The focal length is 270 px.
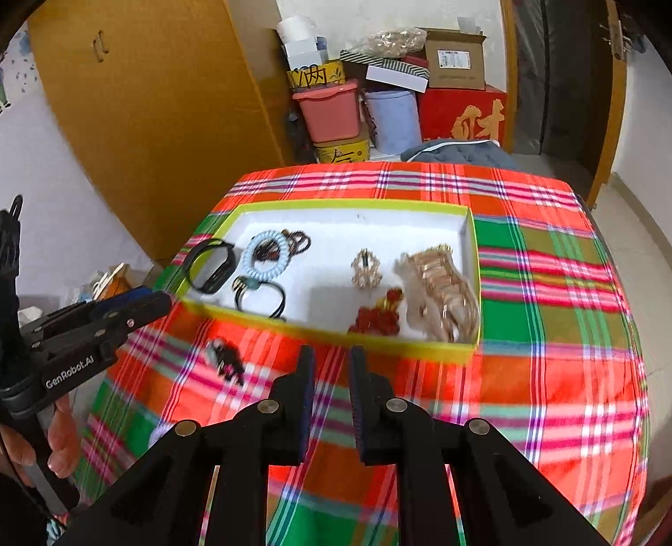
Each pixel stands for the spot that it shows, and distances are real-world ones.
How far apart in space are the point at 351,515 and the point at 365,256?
0.218 m

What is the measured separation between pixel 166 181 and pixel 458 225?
90.1 centimetres

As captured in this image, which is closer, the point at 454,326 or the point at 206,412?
the point at 454,326

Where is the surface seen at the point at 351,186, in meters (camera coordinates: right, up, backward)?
(0.022, 0.119, -0.357)

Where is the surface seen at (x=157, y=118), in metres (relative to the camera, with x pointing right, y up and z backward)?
(-0.520, 0.465, -0.568)

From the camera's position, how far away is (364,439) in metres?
0.066

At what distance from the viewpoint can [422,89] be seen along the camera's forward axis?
0.741m

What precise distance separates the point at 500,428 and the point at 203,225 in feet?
1.470

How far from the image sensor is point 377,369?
0.190 meters

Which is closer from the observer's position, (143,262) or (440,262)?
(440,262)

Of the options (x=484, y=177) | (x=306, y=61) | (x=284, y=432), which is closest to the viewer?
(x=284, y=432)

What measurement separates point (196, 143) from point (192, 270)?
1.985 ft

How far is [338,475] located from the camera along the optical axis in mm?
144

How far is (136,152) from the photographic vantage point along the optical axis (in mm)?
644

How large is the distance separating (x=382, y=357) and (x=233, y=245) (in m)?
0.193

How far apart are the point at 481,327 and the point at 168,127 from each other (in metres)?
0.876

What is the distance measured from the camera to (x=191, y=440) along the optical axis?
57 millimetres

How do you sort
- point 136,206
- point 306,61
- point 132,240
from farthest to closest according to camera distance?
point 132,240 → point 136,206 → point 306,61

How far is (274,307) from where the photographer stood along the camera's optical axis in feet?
0.810

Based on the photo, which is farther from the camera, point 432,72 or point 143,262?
point 143,262

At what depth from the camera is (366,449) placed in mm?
63

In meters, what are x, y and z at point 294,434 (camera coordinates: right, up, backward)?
(-0.012, -0.048, -0.070)

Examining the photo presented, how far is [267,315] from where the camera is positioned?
0.242 metres
